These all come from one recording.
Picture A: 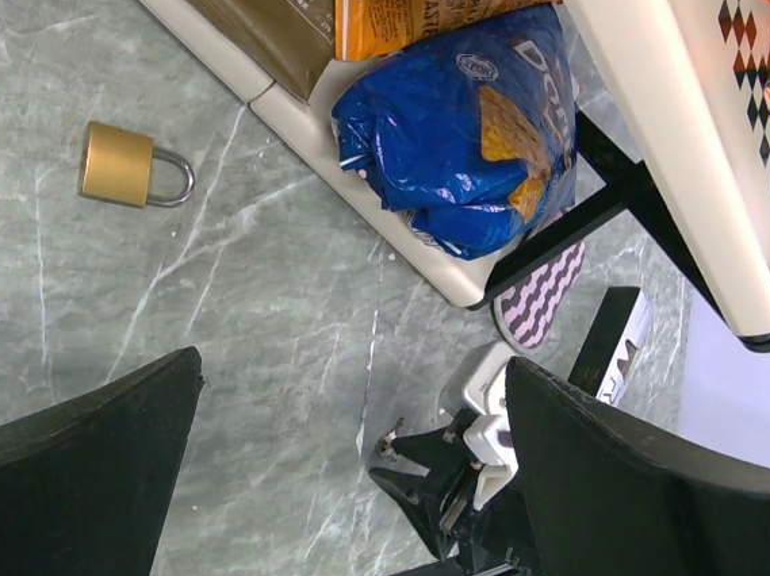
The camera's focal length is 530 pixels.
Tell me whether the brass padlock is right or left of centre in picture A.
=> left
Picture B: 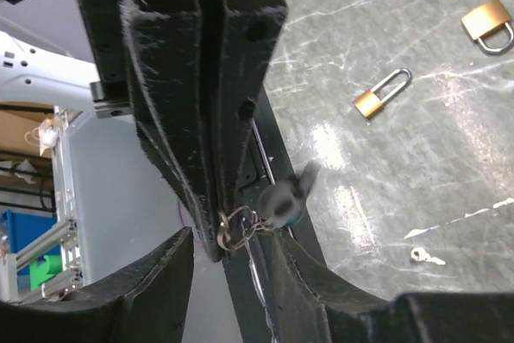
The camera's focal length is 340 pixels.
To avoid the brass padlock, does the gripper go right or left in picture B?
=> left
